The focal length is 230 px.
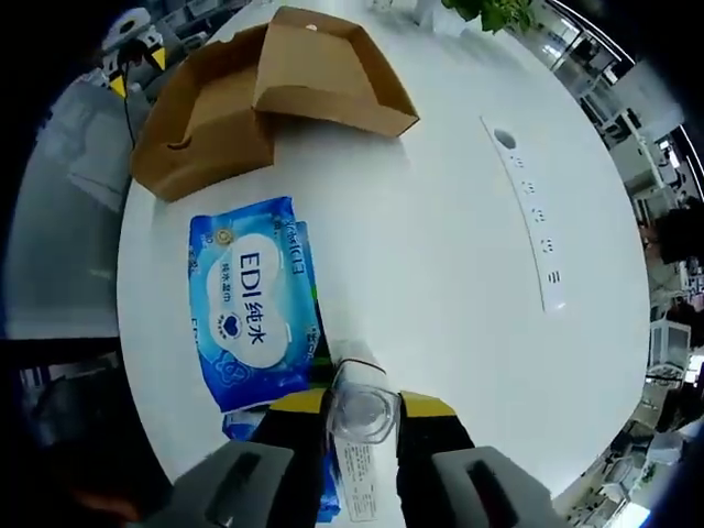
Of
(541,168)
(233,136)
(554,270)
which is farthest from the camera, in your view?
(541,168)

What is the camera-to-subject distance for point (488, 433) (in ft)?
0.662

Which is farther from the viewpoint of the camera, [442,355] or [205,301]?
[442,355]

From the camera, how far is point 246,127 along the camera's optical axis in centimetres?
15.2

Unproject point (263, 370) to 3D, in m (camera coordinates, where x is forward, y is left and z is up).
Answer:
(0.167, 0.080, -0.071)

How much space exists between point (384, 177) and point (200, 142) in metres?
0.192

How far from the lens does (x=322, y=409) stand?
0.278 ft

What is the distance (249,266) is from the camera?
177 mm

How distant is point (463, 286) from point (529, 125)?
1.176ft

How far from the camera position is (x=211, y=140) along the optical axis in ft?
0.492

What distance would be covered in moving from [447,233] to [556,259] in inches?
7.00

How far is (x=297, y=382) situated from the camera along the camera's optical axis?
0.516 feet

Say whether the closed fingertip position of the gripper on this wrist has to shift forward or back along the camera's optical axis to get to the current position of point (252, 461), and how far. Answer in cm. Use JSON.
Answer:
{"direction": "back", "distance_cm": 8.0}

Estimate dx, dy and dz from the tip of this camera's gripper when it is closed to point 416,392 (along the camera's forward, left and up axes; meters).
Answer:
(0.076, -0.042, -0.051)

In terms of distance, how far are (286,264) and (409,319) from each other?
0.395ft

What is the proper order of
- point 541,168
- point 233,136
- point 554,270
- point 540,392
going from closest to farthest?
1. point 233,136
2. point 540,392
3. point 554,270
4. point 541,168

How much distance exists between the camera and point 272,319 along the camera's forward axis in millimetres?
172

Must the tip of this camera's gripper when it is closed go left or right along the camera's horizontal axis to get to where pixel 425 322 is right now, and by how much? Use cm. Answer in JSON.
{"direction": "right", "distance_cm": 4.9}

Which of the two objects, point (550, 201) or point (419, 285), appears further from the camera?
point (550, 201)

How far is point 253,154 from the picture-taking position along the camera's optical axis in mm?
193

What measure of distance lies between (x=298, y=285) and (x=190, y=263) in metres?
0.116

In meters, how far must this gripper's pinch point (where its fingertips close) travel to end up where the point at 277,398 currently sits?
0.087

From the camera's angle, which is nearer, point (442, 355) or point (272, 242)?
point (272, 242)

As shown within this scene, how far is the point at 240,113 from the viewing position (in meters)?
0.135

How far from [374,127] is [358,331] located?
0.661 feet

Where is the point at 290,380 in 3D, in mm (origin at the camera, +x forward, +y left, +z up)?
(158, 53, -73)

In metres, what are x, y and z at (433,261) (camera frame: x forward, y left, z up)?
(0.220, -0.071, 0.021)
